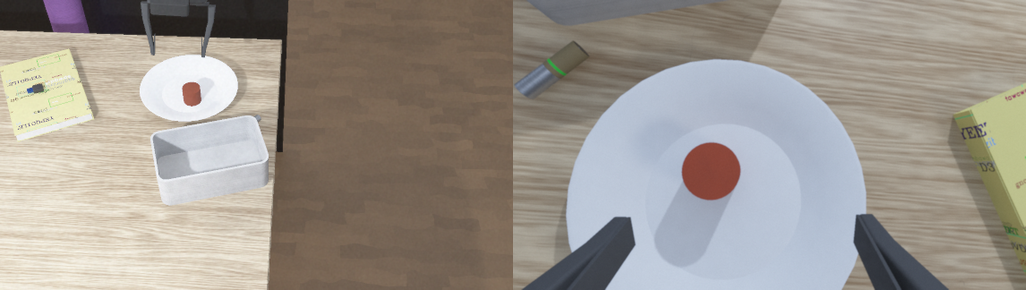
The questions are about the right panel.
Question: From where this photo was taken, how far away is the plate near (743, 229) (mm)? Use a full sentence.
Answer: The distance between the lens and the plate near (743, 229) is 215 mm.

Question: What is the distance between the camera and the battery near (551, 71) (mm)? Use a full sentence.
Answer: In this image, the depth of the battery near (551, 71) is roughly 203 mm.

Question: Work out how far the cylinder near (711, 171) is from the camera's viewpoint. (in mm) Use a full sentence.
Answer: The estimated depth of the cylinder near (711, 171) from the camera is 183 mm.

Question: camera to the spot at pixel (619, 113) distance pls
(in mm) Use a full sentence.
Answer: The spot at pixel (619, 113) sits 197 mm from the camera.

Question: Give me the range from the camera to the spot at pixel (598, 151). (in mm) Use a full sentence.
Answer: The estimated depth of the spot at pixel (598, 151) from the camera is 195 mm.

Question: Compute the depth of the spot at pixel (975, 146) in camera coordinates. (in mm) Use a full sentence.
Answer: The scene depth at the spot at pixel (975, 146) is 233 mm.

Question: Let me check the distance from the spot at pixel (975, 146) to the plate near (743, 229). (in mm) Use a full sentence.
Answer: The plate near (743, 229) lies at a distance from the spot at pixel (975, 146) of about 196 mm.

Question: What's the distance to the spot at pixel (788, 263) from the camera position (mm)? Use a full sentence.
Answer: Measured from the camera, the spot at pixel (788, 263) is 212 mm away.

